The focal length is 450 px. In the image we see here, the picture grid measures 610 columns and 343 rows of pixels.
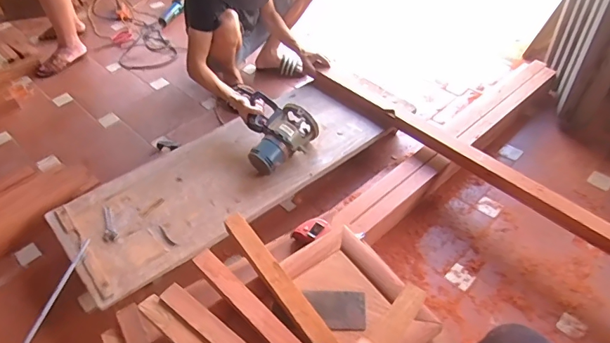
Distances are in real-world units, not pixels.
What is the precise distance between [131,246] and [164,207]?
0.169 meters

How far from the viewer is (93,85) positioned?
214.5cm

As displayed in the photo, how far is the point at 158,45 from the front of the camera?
2396 mm

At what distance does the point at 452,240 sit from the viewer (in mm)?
1431

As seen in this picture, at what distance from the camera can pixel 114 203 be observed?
141.2cm

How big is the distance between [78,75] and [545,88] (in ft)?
7.208

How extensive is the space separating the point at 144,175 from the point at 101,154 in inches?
16.43

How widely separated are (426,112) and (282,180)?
831 millimetres

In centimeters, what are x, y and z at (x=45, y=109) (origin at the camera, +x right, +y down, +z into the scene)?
(-118.8, -28.4, 203.6)

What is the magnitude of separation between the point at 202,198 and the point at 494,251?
0.946m

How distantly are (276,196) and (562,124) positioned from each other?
1395 millimetres

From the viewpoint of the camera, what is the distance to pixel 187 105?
202.3 centimetres

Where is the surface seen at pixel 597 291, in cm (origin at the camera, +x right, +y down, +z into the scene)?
(87.1, 35.7, 132.5)

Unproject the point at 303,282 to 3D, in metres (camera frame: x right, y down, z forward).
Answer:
(-0.003, 0.179, 0.719)

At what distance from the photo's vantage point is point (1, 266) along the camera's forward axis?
1414mm

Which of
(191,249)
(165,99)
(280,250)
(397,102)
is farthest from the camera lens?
(165,99)

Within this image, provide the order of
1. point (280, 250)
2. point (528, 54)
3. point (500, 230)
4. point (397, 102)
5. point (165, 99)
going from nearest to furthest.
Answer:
1. point (280, 250)
2. point (500, 230)
3. point (397, 102)
4. point (165, 99)
5. point (528, 54)

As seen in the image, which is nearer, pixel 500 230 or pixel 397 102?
pixel 500 230

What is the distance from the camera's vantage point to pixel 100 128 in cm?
193.1

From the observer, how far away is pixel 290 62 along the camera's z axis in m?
2.151

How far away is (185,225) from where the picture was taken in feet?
4.485

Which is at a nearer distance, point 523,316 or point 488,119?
point 523,316

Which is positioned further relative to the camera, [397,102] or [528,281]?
[397,102]
